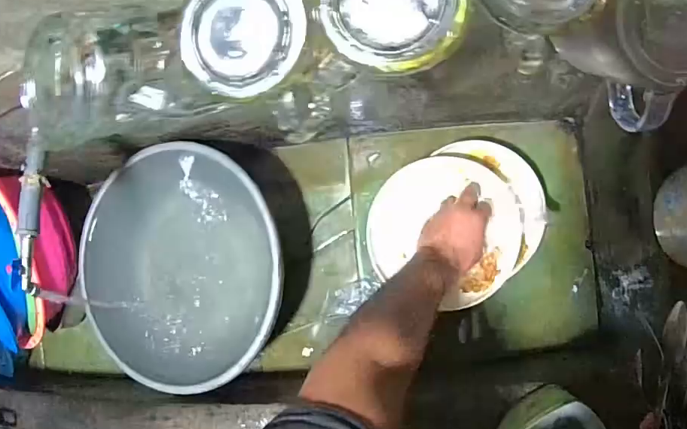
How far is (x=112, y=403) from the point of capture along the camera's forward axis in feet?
2.13

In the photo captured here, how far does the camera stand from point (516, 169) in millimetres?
686

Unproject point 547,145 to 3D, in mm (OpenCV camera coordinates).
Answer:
(351, -124, 747)

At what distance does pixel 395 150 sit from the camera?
0.80 metres

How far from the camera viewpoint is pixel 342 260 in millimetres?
794

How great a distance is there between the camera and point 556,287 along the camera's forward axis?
72.0cm

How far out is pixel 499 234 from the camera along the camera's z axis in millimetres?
661

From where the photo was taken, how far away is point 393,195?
66.8 cm

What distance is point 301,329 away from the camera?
0.79m

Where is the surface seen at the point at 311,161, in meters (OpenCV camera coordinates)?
(-0.058, -0.093, 0.815)

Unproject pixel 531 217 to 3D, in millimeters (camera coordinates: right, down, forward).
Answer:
(288, 3, 673)

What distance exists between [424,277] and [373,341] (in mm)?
152

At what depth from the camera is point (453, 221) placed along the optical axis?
594mm
